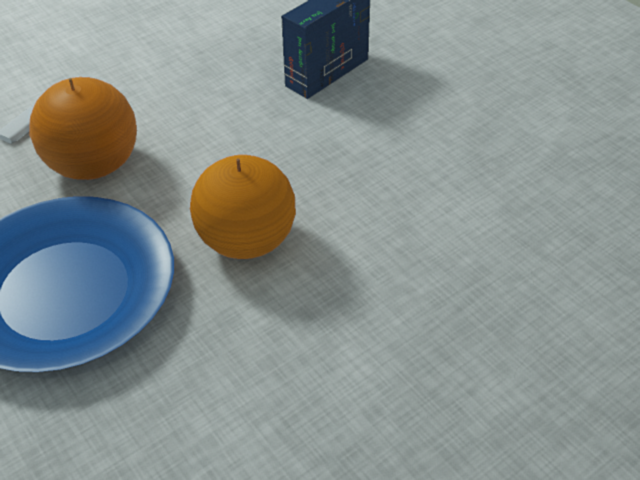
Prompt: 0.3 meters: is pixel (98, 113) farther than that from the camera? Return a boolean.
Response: true

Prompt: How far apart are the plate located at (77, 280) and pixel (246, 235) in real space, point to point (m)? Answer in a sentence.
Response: The actual distance between the plate located at (77, 280) and pixel (246, 235) is close to 0.130 meters.

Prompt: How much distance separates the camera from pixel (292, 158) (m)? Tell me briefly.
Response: Along the camera's viewing axis, pixel (292, 158) is 0.700 meters out.

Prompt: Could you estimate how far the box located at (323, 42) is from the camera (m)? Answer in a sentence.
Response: The box located at (323, 42) lies at roughly 0.726 meters from the camera.

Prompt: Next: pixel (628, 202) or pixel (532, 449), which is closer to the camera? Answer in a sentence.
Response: Weighing pixel (628, 202) against pixel (532, 449) for camera distance, the nearer is pixel (532, 449).

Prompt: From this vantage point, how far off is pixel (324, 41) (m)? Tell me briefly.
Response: The camera sees pixel (324, 41) at a depth of 0.727 meters.

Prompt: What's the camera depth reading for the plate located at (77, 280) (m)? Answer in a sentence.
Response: The estimated depth of the plate located at (77, 280) from the camera is 0.607 meters.

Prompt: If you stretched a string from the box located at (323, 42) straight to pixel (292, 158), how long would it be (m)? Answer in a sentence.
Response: In the real scene, the box located at (323, 42) and pixel (292, 158) are separated by 0.108 meters, point to point.

